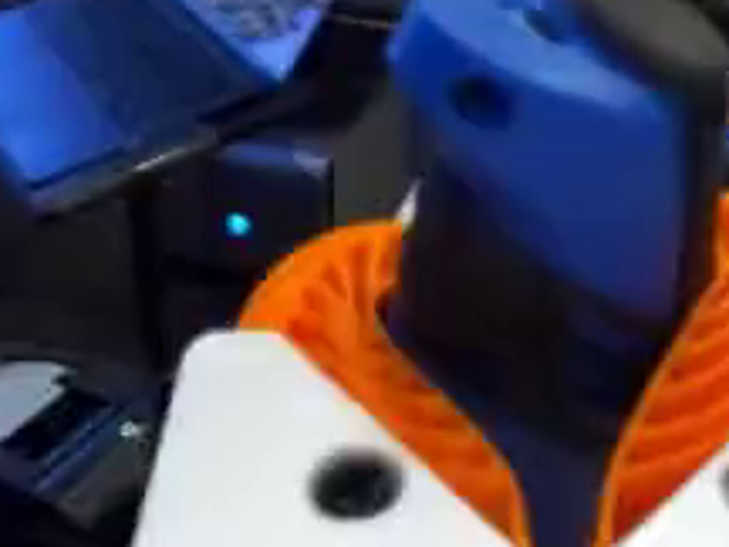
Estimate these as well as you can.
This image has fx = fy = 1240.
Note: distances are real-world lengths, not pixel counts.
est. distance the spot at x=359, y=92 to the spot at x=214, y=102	0.596 m
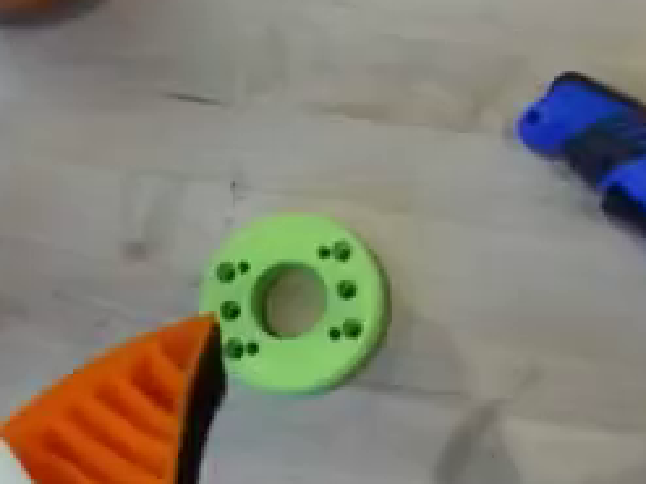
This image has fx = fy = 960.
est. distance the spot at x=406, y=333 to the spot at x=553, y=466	0.097 m
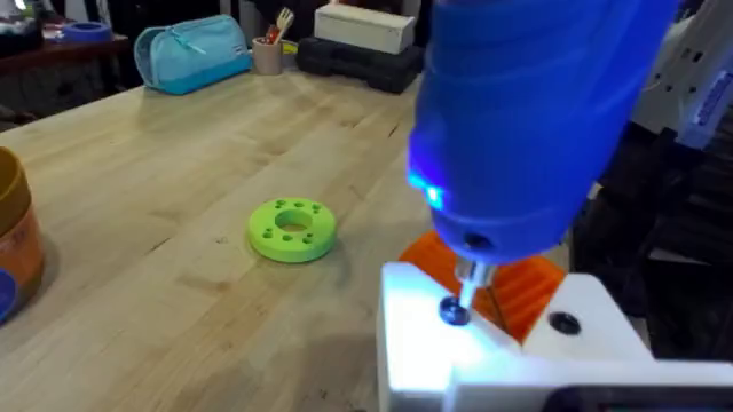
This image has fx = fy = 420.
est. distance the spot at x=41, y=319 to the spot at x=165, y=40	0.506 m
